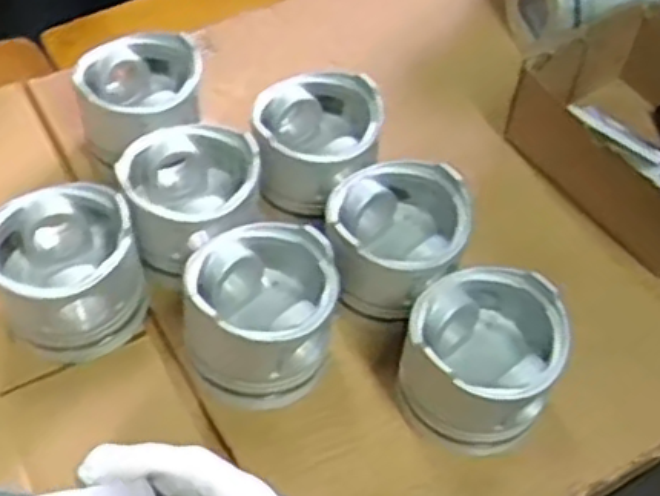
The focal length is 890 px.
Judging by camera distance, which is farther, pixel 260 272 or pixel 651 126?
pixel 651 126

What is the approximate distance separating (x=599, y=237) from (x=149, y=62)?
409 mm

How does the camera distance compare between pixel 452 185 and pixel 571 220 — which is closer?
pixel 452 185

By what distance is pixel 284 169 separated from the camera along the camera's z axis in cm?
69.0

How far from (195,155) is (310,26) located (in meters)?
0.26

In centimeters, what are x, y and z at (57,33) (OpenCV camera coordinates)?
(-27.7, -21.8, 90.4)

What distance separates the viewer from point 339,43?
87.7 cm

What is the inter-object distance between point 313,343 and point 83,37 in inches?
18.88

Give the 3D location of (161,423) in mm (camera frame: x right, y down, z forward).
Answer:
(-117, 122, 611)

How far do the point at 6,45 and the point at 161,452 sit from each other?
659 millimetres

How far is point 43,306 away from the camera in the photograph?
0.60 meters

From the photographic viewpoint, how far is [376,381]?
64.6 cm

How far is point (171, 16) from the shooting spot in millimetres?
946

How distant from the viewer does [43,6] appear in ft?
4.47

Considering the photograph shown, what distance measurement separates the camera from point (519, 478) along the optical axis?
600 mm

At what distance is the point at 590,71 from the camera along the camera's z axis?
815 millimetres

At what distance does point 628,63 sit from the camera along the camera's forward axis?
2.747 ft

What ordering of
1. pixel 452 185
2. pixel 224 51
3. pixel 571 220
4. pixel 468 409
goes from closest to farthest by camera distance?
pixel 468 409, pixel 452 185, pixel 571 220, pixel 224 51

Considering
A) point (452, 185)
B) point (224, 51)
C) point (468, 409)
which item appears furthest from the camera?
point (224, 51)

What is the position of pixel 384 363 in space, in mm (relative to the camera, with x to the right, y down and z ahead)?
(40, 85, 650)

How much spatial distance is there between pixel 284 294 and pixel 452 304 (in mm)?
126

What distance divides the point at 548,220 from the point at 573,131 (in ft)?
0.31

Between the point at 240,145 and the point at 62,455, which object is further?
the point at 240,145
